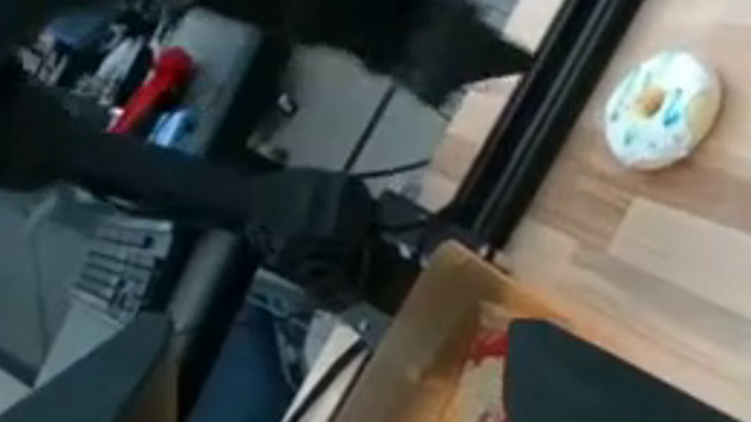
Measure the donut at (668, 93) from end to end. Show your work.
True size: about 8.1 cm
Endpoints: (625, 165), (695, 60)
Size in pixels = sqrt((695 - 625)^2 + (165 - 60)^2) = 126 px
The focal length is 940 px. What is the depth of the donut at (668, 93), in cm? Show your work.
Distance from the camera = focal length * true size / size in pixels = 940 * 8.1 / 126 = 60.4 cm
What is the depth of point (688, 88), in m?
0.602
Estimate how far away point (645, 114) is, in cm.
62.7
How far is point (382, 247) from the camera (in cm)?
73.3
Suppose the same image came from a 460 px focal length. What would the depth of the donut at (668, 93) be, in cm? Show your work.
Distance from the camera = focal length * true size / size in pixels = 460 * 8.1 / 126 = 29.6 cm
